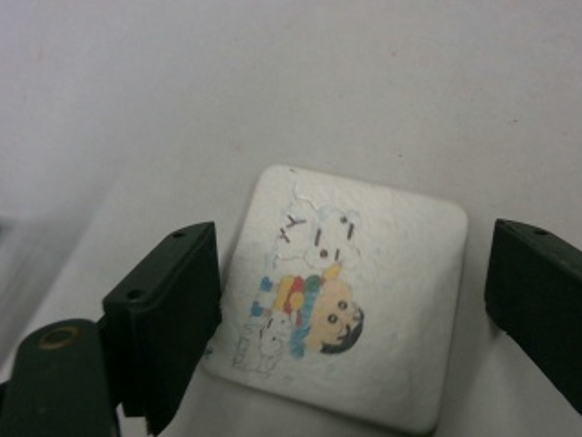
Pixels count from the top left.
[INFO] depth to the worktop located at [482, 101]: 0.124 m.
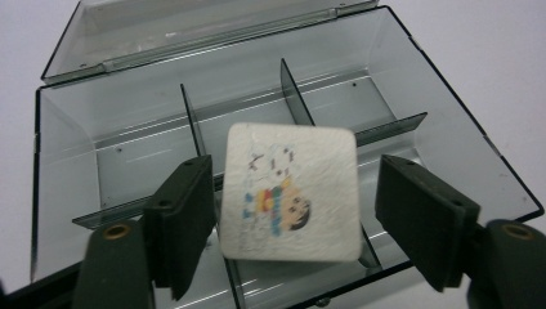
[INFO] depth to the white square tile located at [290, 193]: 0.093 m.
